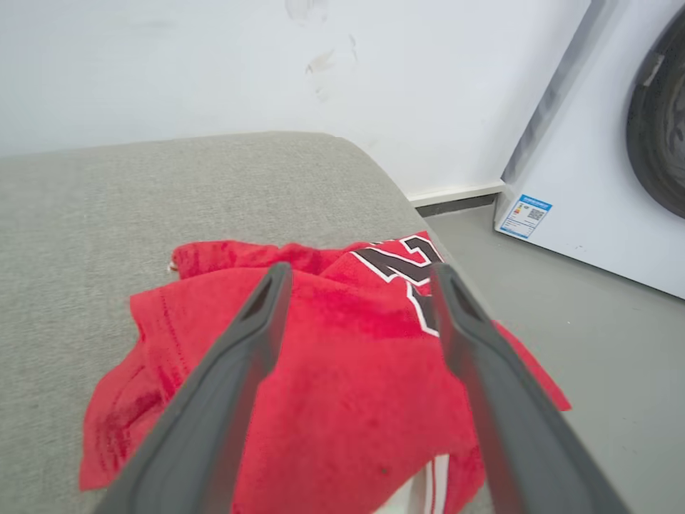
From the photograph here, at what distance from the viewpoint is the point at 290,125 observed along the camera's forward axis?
560 mm

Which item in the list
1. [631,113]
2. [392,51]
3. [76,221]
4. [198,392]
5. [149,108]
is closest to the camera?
[198,392]

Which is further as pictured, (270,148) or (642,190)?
(642,190)

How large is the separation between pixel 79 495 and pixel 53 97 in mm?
466

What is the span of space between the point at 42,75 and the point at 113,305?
0.371 m

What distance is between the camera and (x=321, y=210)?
313mm

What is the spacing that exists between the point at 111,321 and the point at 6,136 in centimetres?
40.3

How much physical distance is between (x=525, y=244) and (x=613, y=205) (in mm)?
220

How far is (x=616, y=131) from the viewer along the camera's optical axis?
66.0cm

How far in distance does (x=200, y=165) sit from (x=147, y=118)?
0.702 ft

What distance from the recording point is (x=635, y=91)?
1.947ft

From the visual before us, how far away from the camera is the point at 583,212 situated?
79.1cm

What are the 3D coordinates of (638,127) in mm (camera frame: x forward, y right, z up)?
(622, 566, 248)

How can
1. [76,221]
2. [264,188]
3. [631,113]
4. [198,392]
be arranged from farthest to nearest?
[631,113], [264,188], [76,221], [198,392]

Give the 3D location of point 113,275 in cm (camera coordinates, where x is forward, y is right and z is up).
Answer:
(23.0, -14.8, -1.2)

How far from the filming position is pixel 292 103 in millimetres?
538

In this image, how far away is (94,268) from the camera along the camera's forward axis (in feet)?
0.760

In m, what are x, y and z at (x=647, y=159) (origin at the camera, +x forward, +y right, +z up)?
(0.647, 0.606, 0.194)

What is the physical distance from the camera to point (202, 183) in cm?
31.4

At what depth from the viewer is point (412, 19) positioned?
0.515 m

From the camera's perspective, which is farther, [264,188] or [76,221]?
[264,188]

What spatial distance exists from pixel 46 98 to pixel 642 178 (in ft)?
3.334

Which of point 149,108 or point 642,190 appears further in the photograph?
point 642,190
